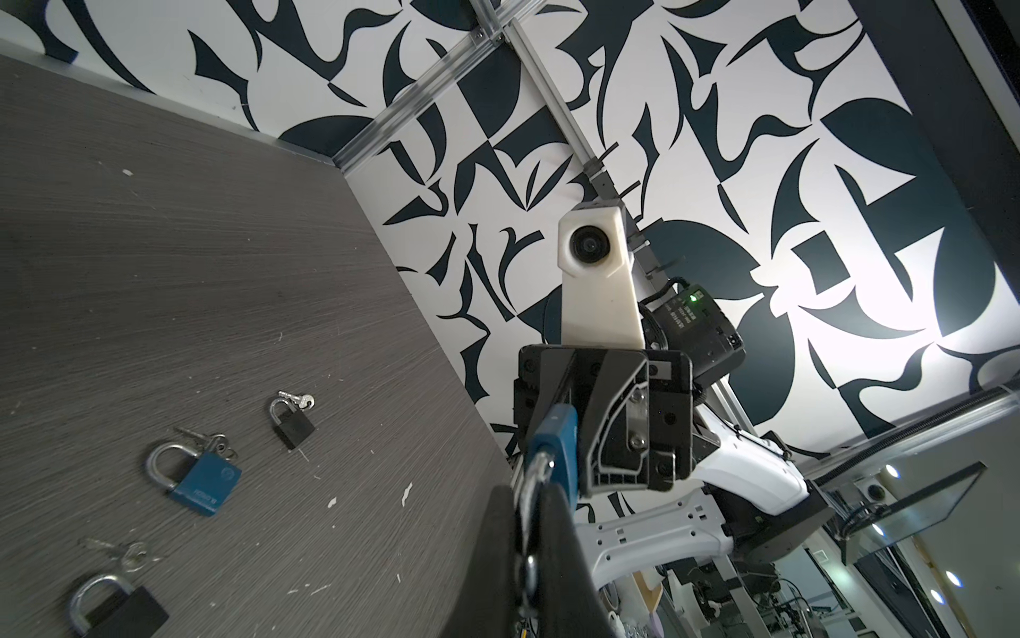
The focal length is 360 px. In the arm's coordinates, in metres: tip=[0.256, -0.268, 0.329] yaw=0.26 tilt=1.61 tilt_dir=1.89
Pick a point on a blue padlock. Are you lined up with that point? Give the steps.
Blue padlock: at (210, 479)
Where the gripper would land if it went straight down: below the picture
Offset right in the picture ≈ -0.026 m
Offset up in the picture ≈ 0.154 m
Picture right, in the arm's axes = (cos(yaw), sin(yaw)) = (cos(0.26), sin(0.26)) = (0.966, 0.257)
Picture up, in the arm's axes = (-sin(yaw), cos(yaw)) = (-0.257, 0.966)
Move = offset right × picture right + offset up × picture up = -0.026 × (0.966, 0.257) + 0.154 × (-0.257, 0.966) = (-0.065, 0.142) m
Goal = tip + move = (0.256, -0.268) + (-0.065, 0.142) = (0.191, -0.126) m
Distance to move = √((-0.065)² + 0.142²) = 0.156 m
Lined up (within 0.02 m)? 0.156 ≥ 0.02, so no
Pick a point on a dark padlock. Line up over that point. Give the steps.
Dark padlock: at (139, 616)
Where the gripper would land if it went straight down: below the picture
Offset right in the picture ≈ -0.001 m
Offset up in the picture ≈ 0.076 m
Picture right, in the arm's axes = (cos(yaw), sin(yaw)) = (cos(0.26), sin(0.26)) = (0.966, 0.257)
Picture up, in the arm's axes = (-sin(yaw), cos(yaw)) = (-0.257, 0.966)
Move = offset right × picture right + offset up × picture up = -0.001 × (0.966, 0.257) + 0.076 × (-0.257, 0.966) = (-0.020, 0.073) m
Goal = tip + move = (0.256, -0.268) + (-0.020, 0.073) = (0.236, -0.195) m
Distance to move = √((-0.020)² + 0.073²) = 0.076 m
Lined up to begin with (within 0.02 m)? 0.076 ≥ 0.02, so no
